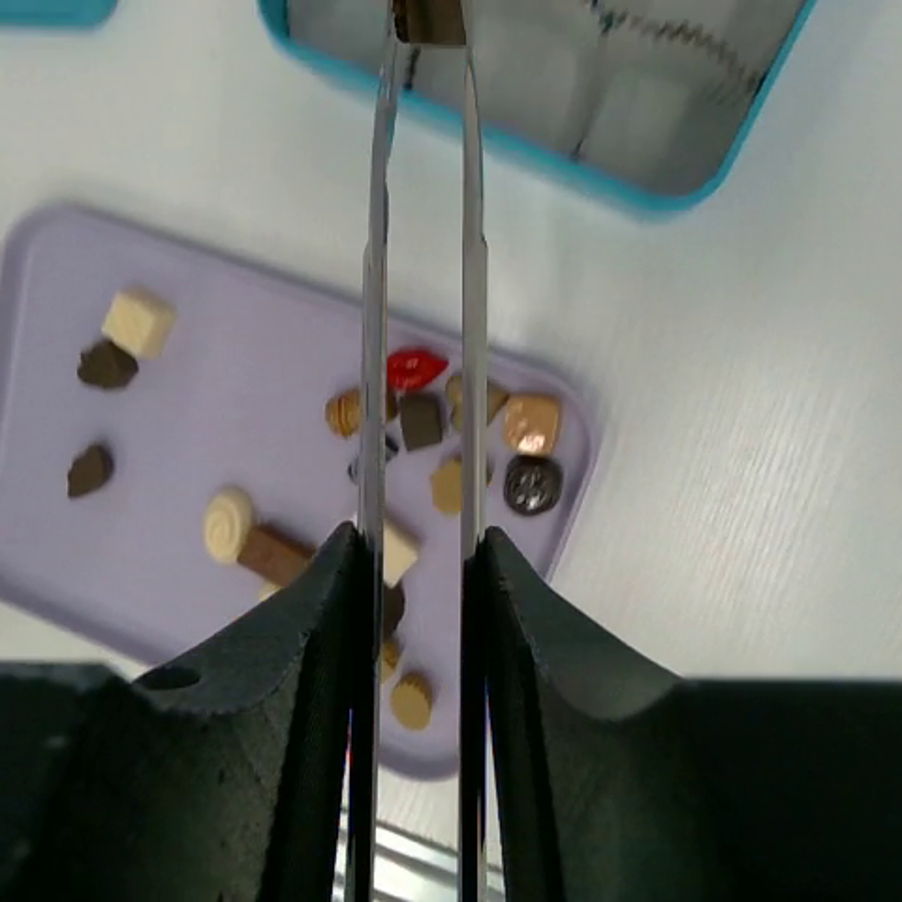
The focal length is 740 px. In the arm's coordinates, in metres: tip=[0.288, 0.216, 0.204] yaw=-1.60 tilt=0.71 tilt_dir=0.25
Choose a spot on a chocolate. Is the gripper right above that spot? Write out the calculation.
Chocolate: pixel (534, 478)
Going straight down, the gripper lands at: (522, 412)
Gap right in the image ≈ 0.007 m
Gap up in the image ≈ -0.028 m
Image right, in the arm's axes = (cos(yaw), sin(yaw)) = (cos(-1.60), sin(-1.60)) = (-0.029, -1.000)
Image up, in the arm's axes = (-sin(yaw), cos(yaw)) = (1.000, -0.029)
Move = gap right × image right + gap up × image up = 0.007 × (-0.029, -1.000) + (-0.028) × (1.000, -0.029) = (-0.028, -0.006) m
Target = tip + move = (0.288, 0.216) + (-0.028, -0.006) = (0.260, 0.210) m
Distance to move = √((-0.028)² + (-0.006)²) = 0.029 m
Lined up (within 0.02 m)? 0.029 ≥ 0.02, so no
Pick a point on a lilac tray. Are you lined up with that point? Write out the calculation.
Lilac tray: pixel (226, 408)
Going straight down, the gripper lands at: (522, 412)
Gap right in the image ≈ -0.146 m
Gap up in the image ≈ -0.005 m
Image right, in the arm's axes = (cos(yaw), sin(yaw)) = (cos(-1.60), sin(-1.60)) = (-0.029, -1.000)
Image up, in the arm's axes = (-sin(yaw), cos(yaw)) = (1.000, -0.029)
Move = gap right × image right + gap up × image up = -0.146 × (-0.029, -1.000) + (-0.005) × (1.000, -0.029) = (-0.001, 0.146) m
Target = tip + move = (0.288, 0.216) + (-0.001, 0.146) = (0.287, 0.362) m
Distance to move = √((-0.001)² + 0.146²) = 0.146 m
Lined up (within 0.02 m)? 0.146 ≥ 0.02, so no
